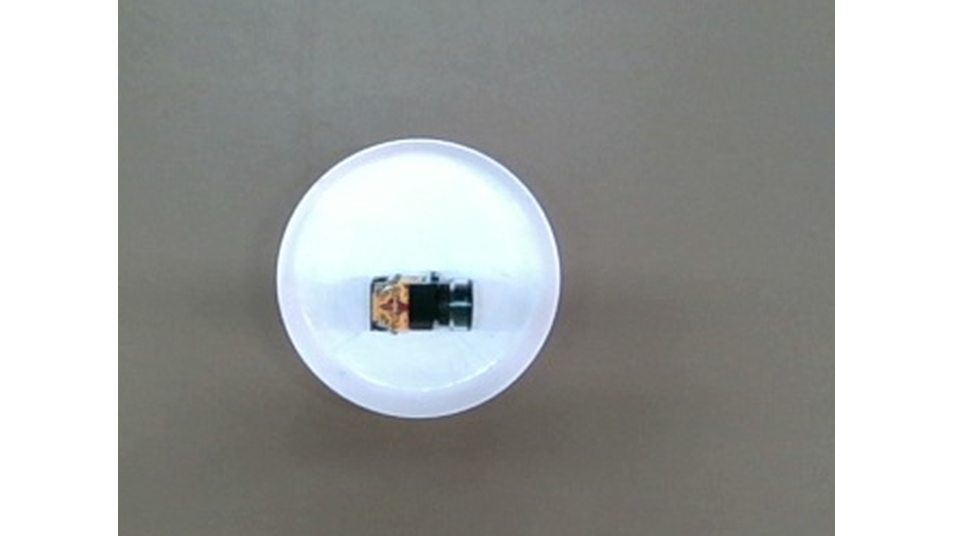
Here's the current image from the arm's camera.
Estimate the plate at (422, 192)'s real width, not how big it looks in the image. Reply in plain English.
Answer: I'd say 18.5cm.
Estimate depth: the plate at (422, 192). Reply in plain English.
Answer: The camera is 54.3cm from the plate at (422, 192).
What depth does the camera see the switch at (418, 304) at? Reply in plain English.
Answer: Depth: 53.3cm.
